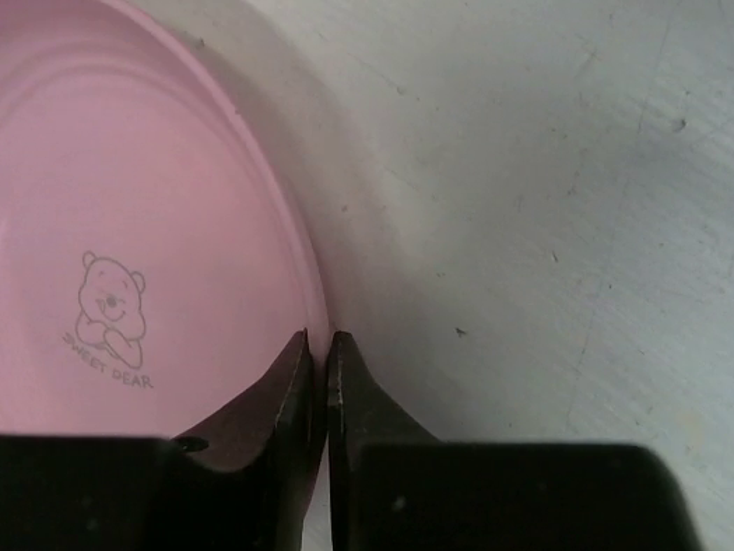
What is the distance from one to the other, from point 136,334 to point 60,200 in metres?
0.054

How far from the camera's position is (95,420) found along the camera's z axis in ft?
0.646

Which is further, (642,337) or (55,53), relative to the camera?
(55,53)

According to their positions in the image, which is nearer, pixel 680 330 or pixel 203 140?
pixel 680 330

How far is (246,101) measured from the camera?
0.157 meters

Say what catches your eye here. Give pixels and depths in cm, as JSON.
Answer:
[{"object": "pink plate", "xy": [81, 207], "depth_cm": 18.0}]

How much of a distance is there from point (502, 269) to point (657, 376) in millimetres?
42

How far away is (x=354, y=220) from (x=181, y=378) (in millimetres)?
79

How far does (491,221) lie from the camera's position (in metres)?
0.135

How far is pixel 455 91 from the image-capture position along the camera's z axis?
0.134 meters

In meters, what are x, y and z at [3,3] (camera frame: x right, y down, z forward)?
(-0.105, -0.078, 0.153)

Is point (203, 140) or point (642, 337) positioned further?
point (203, 140)

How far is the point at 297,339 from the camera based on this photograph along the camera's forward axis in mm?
134

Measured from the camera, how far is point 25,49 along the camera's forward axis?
0.166m

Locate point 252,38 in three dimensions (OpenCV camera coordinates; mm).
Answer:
(-32, -67, 153)

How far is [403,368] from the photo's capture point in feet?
0.493

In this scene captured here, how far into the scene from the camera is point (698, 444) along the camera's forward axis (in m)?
0.125

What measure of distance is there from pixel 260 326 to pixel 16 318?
4.48 inches
